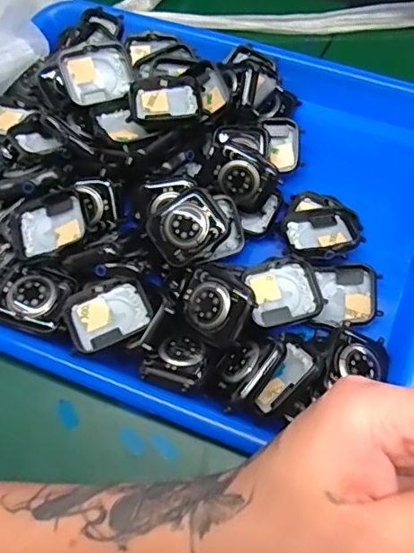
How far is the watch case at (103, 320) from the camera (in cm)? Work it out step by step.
Opposite edges: (66, 328), (147, 296)
True span ≈ 4.7 cm
Span in pixels = √((147 − 66)² + (328 − 296)²) = 87 px
Focal length ≈ 530 px
Depth = focal length × true span ÷ span in pixels = 530 × 4.7 ÷ 87 = 28.6 cm
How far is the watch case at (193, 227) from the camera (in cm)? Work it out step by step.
Opposite edges: (156, 250), (220, 207)
True span ≈ 4.4 cm
Span in pixels = √((220 − 156)² + (250 − 207)²) = 77 px
Depth = focal length × true span ÷ span in pixels = 530 × 4.4 ÷ 77 = 30.3 cm
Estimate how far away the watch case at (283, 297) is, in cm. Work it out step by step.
Opposite edges: (251, 316), (323, 300)
True span ≈ 4.3 cm
Span in pixels = √((323 − 251)² + (316 − 300)²) = 74 px
Depth = focal length × true span ÷ span in pixels = 530 × 4.3 ÷ 74 = 30.8 cm
